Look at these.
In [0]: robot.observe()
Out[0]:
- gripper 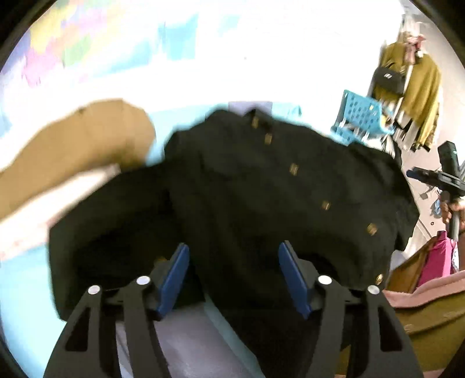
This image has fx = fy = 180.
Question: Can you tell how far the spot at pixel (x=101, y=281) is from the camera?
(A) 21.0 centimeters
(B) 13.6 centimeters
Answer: B

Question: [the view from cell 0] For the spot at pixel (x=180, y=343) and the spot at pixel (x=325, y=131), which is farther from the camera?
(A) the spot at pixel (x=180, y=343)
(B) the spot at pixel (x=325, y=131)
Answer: B

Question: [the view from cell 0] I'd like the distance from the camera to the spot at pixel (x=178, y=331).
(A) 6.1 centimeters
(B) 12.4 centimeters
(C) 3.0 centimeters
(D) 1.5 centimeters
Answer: B

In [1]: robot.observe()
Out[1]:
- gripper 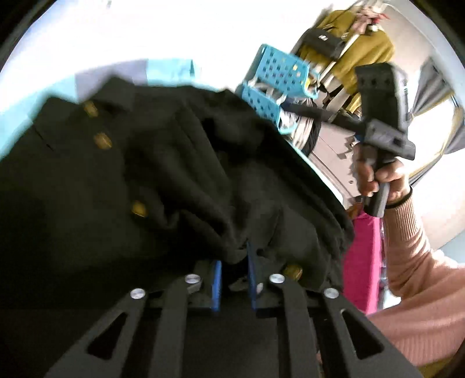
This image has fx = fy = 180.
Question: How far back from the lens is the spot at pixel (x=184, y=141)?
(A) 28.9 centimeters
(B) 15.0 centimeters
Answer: B

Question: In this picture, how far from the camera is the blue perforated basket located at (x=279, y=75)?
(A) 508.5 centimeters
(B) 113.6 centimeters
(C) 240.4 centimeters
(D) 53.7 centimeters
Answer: D

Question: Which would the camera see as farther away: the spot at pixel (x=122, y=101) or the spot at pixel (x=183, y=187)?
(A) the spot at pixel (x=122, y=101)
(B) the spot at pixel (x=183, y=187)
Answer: A

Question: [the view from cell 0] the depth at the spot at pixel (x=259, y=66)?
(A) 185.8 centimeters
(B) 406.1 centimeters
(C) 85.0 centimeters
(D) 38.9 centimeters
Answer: D

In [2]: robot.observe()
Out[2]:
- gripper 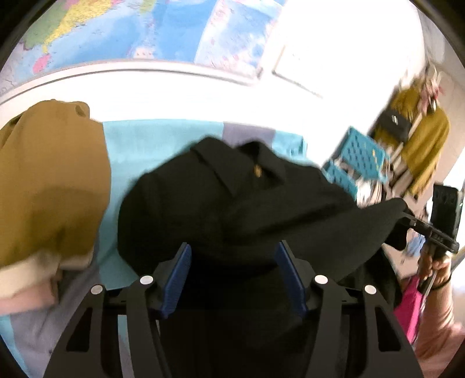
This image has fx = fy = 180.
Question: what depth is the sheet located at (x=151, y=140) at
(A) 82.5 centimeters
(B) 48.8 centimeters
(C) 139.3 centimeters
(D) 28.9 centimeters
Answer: D

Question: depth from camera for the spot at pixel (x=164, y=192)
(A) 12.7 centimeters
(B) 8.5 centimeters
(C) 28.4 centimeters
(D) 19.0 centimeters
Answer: D

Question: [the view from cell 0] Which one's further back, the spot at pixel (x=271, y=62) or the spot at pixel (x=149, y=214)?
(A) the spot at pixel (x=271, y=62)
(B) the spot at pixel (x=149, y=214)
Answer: A

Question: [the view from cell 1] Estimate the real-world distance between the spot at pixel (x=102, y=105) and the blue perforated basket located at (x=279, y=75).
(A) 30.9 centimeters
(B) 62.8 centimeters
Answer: B

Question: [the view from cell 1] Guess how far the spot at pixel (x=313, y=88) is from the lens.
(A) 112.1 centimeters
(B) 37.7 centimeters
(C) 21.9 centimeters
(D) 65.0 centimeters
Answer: D

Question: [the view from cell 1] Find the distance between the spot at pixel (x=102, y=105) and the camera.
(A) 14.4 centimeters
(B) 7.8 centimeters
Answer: A

